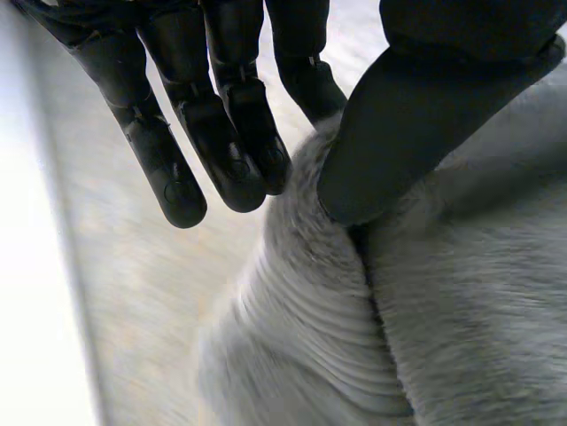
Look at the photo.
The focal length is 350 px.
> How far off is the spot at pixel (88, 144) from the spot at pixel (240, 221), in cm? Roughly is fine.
47
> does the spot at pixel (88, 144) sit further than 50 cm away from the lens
yes
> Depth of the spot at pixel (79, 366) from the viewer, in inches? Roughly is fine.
24
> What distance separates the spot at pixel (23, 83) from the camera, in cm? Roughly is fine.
83
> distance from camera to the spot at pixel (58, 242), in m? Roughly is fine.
0.71
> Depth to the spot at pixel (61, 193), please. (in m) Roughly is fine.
0.80
